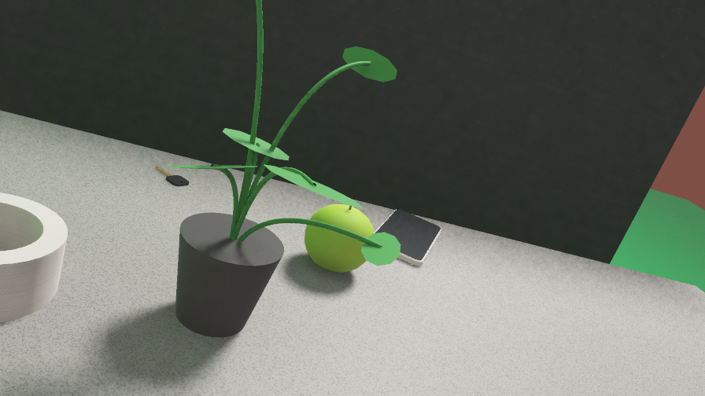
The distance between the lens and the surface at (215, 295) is 46.8 centimetres.
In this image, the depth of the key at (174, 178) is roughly 74.0 centimetres.
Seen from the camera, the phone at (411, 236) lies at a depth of 80.4 centimetres.
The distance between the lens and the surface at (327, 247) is 62.4 centimetres.
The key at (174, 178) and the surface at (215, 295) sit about 30.9 centimetres from each other.
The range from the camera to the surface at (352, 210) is 64.8 centimetres.
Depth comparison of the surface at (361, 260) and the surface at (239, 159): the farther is the surface at (239, 159).
